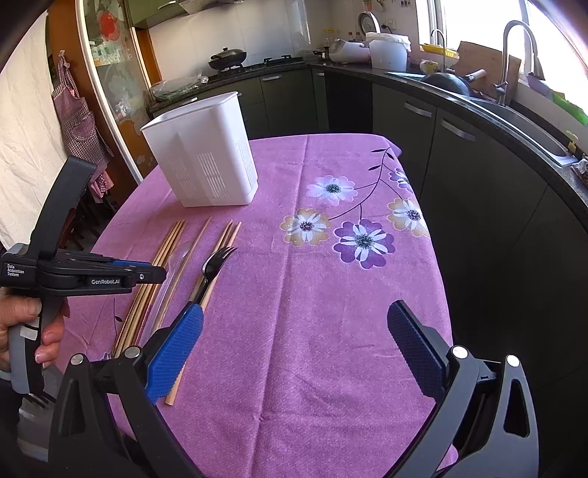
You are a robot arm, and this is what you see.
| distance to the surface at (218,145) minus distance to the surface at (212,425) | 108 mm |
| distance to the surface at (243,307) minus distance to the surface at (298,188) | -116 mm |
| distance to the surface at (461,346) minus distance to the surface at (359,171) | -283 mm |
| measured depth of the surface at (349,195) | 310 mm |
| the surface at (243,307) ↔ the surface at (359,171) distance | 273 mm |
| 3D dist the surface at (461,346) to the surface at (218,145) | 291 mm |
